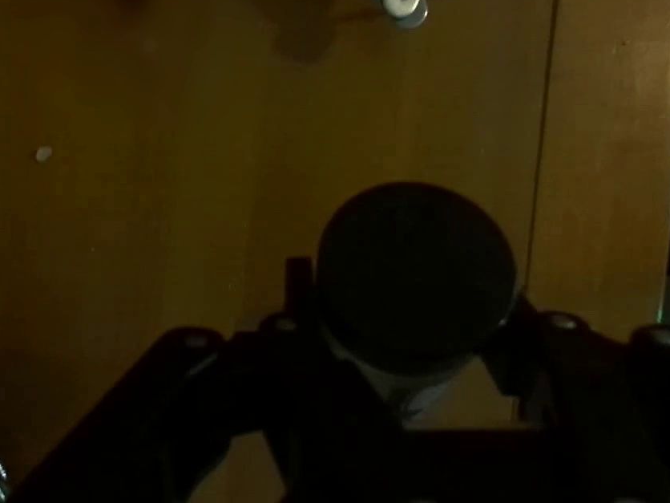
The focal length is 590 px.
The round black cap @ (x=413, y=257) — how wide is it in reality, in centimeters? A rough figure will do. 5 centimeters.
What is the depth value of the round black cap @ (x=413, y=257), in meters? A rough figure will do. 0.13 meters.
